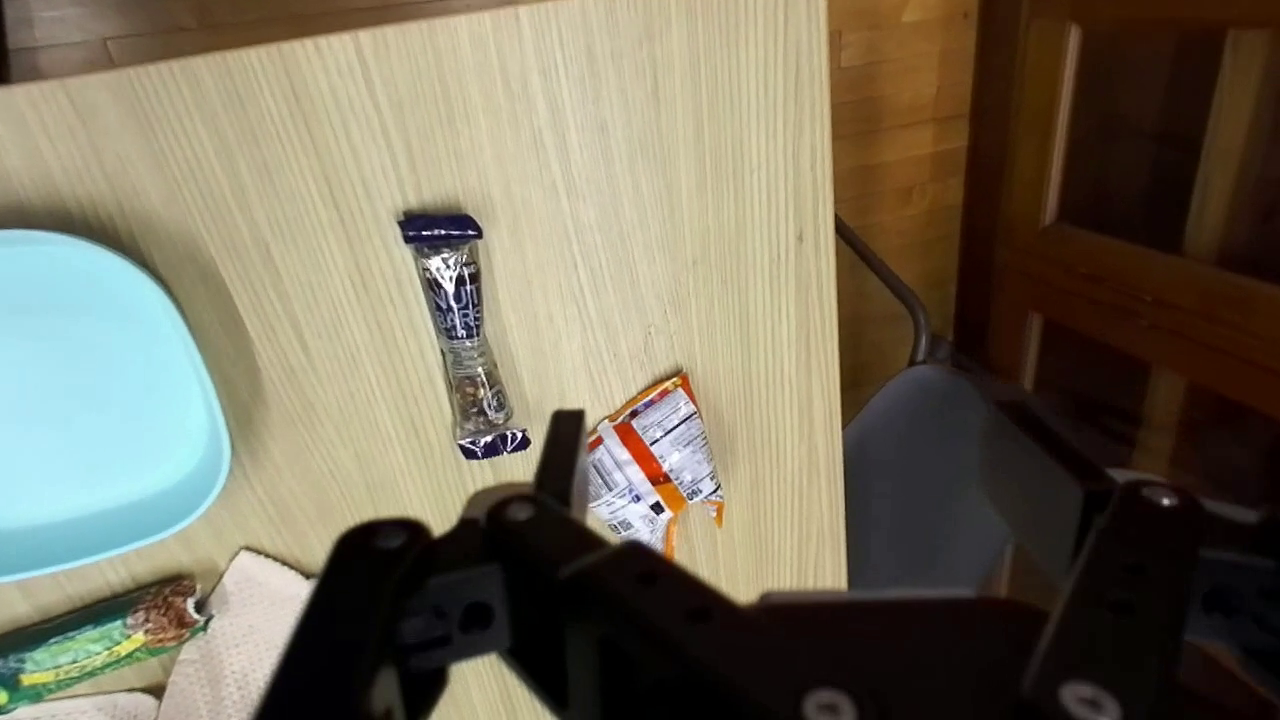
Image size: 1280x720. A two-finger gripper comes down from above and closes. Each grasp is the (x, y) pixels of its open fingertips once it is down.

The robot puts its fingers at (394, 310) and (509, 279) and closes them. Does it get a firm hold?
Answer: Yes

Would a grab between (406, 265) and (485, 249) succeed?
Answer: No

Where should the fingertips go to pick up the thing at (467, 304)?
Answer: [[422, 350], [503, 329]]

